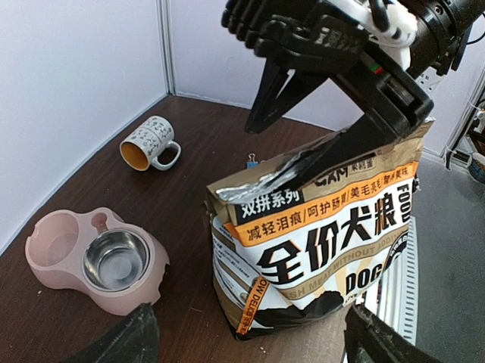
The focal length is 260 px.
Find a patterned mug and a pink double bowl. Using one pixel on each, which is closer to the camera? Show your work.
Patterned mug: at (142, 147), depth ≈ 51.7 cm
Pink double bowl: at (100, 256), depth ≈ 38.4 cm
Comparison: 38.4 < 51.7
Closer to the camera: pink double bowl
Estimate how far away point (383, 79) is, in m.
0.115
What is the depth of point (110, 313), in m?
0.341
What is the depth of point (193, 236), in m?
0.460
